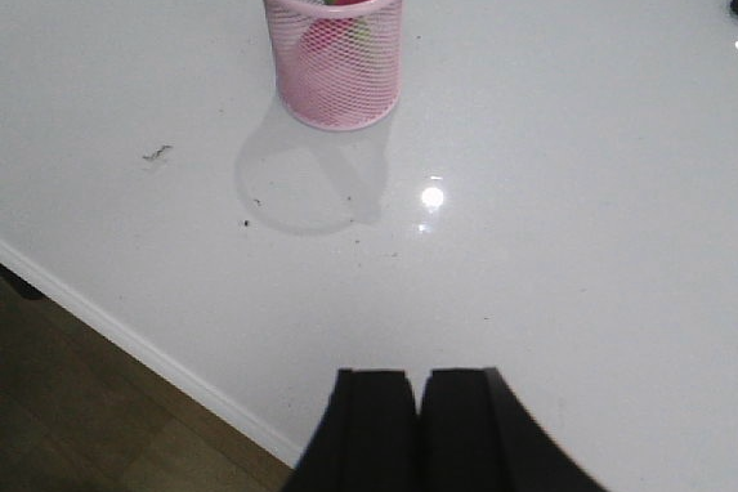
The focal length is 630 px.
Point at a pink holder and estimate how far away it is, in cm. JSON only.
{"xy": [336, 54], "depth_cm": 34.9}
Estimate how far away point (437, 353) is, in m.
0.340
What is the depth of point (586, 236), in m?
0.380
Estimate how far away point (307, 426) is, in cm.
31.7
